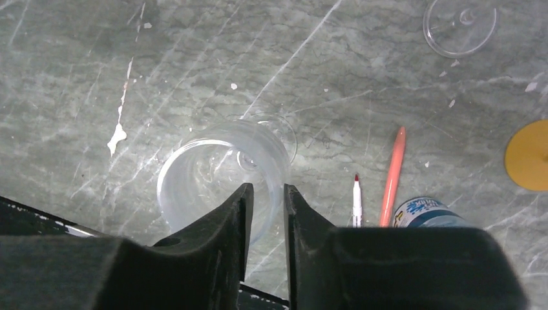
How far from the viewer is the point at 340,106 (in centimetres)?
29.3

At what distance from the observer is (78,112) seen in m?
0.320

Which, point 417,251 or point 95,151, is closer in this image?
point 417,251

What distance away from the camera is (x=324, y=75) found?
0.290m

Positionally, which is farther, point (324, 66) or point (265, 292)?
point (265, 292)

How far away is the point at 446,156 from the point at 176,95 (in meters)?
0.297

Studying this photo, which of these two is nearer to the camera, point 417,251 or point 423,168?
point 417,251

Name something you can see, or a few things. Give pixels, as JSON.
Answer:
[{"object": "clear wine glass", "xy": [213, 168]}]

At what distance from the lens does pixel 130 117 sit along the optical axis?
315 millimetres

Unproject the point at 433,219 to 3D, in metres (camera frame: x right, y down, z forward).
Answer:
(0.140, 0.059, 0.252)

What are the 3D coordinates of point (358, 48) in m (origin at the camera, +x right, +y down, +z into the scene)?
(0.081, -0.106, 0.282)

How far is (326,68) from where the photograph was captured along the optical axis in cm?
28.8

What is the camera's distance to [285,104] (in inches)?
11.73

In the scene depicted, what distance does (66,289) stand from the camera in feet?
0.100

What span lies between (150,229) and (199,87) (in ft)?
0.595

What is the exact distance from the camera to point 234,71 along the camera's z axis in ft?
0.973

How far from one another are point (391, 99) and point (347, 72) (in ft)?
0.173

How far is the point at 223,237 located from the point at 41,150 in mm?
373
